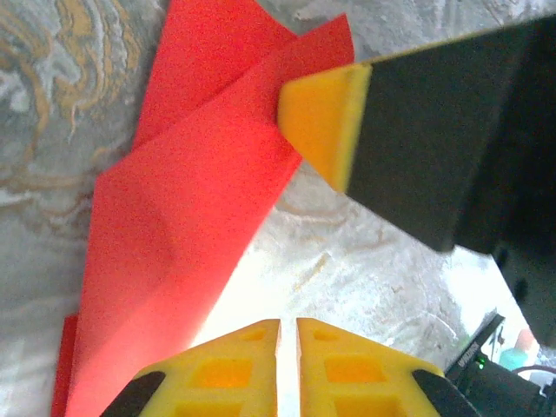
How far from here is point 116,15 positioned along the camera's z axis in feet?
0.265

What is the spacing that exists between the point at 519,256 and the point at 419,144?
0.132 feet

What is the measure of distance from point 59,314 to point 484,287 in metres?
0.385

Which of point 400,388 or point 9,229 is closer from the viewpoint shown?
point 400,388

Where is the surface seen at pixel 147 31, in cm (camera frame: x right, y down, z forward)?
(-3.4, -4.5, 8.6)

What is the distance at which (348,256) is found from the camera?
172 mm

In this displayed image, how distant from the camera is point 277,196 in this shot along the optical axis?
0.423 feet

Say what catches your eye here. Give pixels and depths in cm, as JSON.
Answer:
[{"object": "marble table", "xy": [373, 278], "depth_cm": 19.5}]

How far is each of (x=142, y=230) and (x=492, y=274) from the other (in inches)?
14.94

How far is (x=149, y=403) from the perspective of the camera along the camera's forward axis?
55 millimetres

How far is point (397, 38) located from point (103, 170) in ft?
0.448

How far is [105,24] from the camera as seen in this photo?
80mm

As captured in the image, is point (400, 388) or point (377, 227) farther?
point (377, 227)

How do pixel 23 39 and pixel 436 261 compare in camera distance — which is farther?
pixel 436 261

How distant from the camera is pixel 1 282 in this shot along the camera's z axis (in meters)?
0.079

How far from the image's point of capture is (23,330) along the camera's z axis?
85mm

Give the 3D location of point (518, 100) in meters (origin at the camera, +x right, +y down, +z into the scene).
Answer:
(0.051, -0.024, 0.073)

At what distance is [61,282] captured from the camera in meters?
0.088
